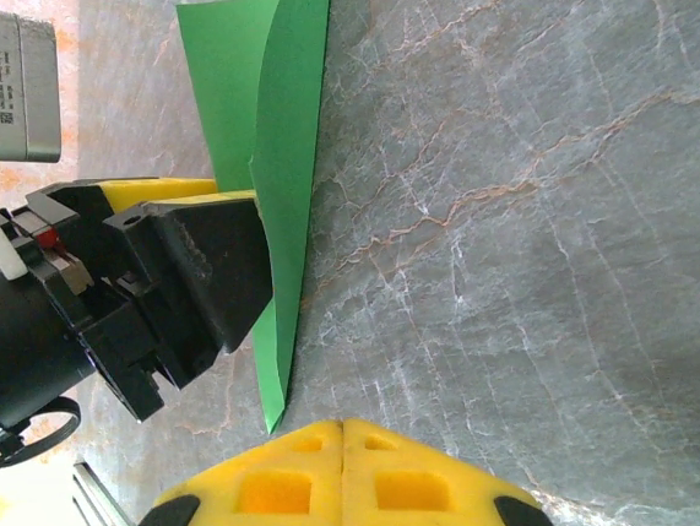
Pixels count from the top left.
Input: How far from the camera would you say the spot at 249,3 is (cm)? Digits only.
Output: 22.1
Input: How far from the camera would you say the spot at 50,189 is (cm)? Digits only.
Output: 20.8
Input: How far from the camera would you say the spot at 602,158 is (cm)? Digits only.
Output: 10.9
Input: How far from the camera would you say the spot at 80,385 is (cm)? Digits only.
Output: 62.0
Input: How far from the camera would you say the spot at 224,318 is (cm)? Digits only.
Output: 17.2
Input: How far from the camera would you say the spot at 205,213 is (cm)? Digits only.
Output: 16.0
